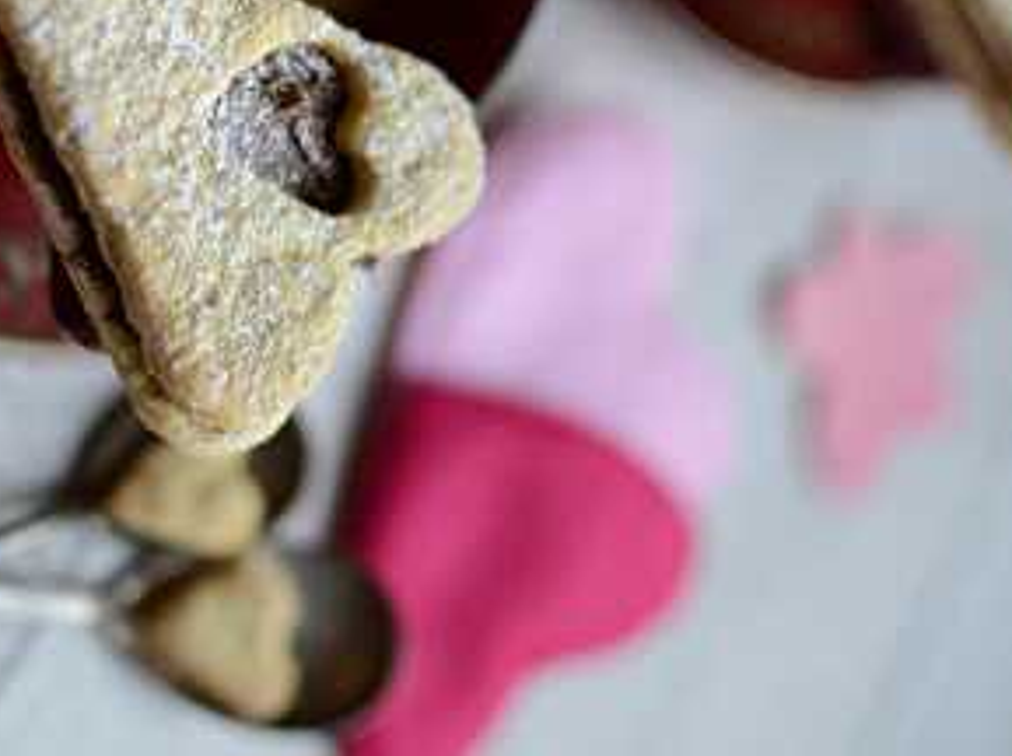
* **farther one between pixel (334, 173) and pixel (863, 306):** Pixel (863, 306)
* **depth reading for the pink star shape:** 40.7 cm
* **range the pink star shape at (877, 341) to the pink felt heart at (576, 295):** 5.3 cm
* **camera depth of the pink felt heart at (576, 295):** 38.4 cm
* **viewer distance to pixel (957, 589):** 42.3 cm
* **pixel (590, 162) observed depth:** 38.0 cm
